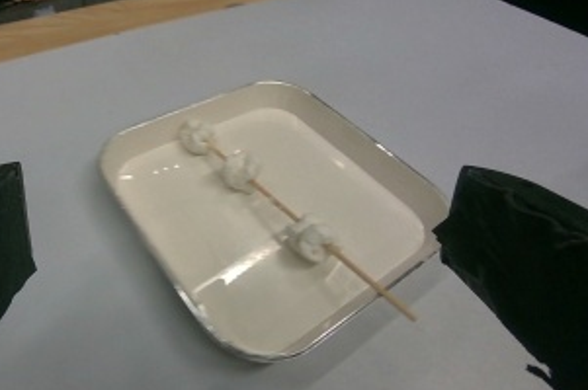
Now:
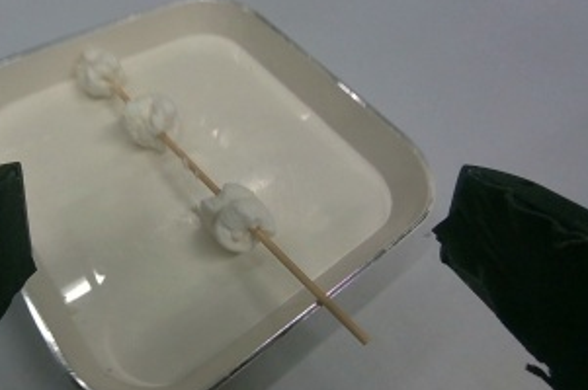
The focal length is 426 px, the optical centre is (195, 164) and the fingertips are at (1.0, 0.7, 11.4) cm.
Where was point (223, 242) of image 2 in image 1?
[306, 254]
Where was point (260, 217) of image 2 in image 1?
[332, 236]
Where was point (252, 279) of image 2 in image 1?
[326, 284]
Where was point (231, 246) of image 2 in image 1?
[312, 257]
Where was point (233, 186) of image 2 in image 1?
[310, 215]
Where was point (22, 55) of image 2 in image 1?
[145, 123]
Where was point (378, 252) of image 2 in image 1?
[417, 262]
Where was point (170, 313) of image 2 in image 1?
[269, 305]
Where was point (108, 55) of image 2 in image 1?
[206, 123]
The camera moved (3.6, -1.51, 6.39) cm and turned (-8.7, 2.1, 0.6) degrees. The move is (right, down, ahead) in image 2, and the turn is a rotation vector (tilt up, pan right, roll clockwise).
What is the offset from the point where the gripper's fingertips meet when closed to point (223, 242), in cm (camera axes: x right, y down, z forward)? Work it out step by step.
Match in image 1: (306, 254)
Lens distortion: small
Without the rotation = (306, 254) rotated by (8.7, -2.1, -0.6) degrees = (288, 186)
Disparity in x = 288 − 223 = 65 px
Pixels from centre = 288 − 195 = 93 px
Depth = (focal length × move right − pixels from centre × move ahead) ÷ disparity = (426 × 3.6 − 93 × 6.39) ÷ 65 = (1533.6 − 594.27) ÷ 65 = 939.33 ÷ 65 = 14.5 cm
Right of the camera = (x − centre x) × depth ÷ focal length = (223 − 195) × 14.5 ÷ 426 = 1.0 cm
Down from the camera = (y − centre y) × depth ÷ focal length = (242 − 164) × 14.5 ÷ 426 = 2.7 cm
From the fingertips = (right, down, depth) − fingertips = (1.0, 2.7, 14.5) − (1.0, 0.7, 11.4) = (0.0, 2.0, 3.1) cm
Between the fingers? no
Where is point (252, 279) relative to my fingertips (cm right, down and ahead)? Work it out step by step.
Match in image 1: (326, 284)
Lens distortion: small
Without the rotation = (326, 284) rotated by (8.7, -2.1, -0.6) degrees = (306, 214)
Disparity in y = 214 − 279 = -65 px
Pixels from centre = 214 − 164 = 50 px
Depth = (focal length × move down − pixels from centre × move ahead) ÷ disparity = (426 × (-1.51) − 50 × 6.39) ÷ (-65) = (-643.26 − 319.5) ÷ (-65) = -962.76 ÷ (-65) = 14.8 cm
Right of the camera = (x − centre x) × depth ÷ focal length = (252 − 195) × 14.8 ÷ 426 = 2.0 cm
Down from the camera = (y − centre y) × depth ÷ focal length = (279 − 164) × 14.8 ÷ 426 = 4.0 cm
From the fingertips = (right, down, depth) − fingertips = (2.0, 4.0, 14.8) − (1.0, 0.7, 11.4) = (1.0, 3.3, 3.4) cm
Between the fingers? no
